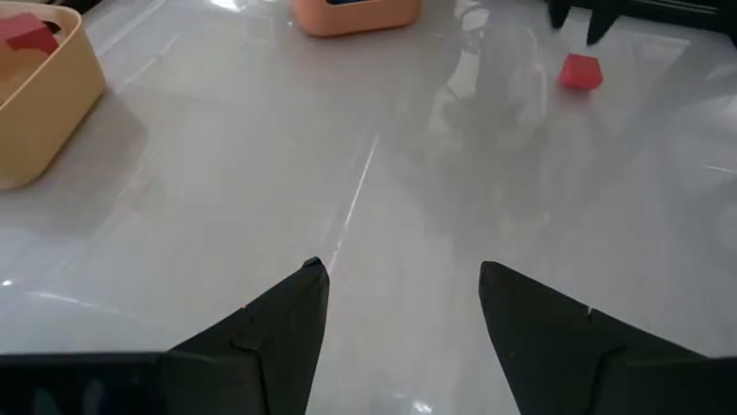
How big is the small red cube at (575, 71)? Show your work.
Actual size ≈ 3.9 cm
Edge pixels: (561, 69), (603, 76)
Size in pixels = √((603 - 561)² + (76 - 69)²) = 43 px
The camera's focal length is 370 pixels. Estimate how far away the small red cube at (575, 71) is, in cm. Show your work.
Depth = focal length · actual size / size in pixels = 370 · 3.9 / 43 = 33.6 cm
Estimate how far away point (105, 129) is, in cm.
31.0
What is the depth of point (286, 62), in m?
0.38
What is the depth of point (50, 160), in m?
0.29
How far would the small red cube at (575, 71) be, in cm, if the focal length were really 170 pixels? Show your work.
Depth = focal length · actual size / size in pixels = 170 · 3.9 / 43 = 15.4 cm
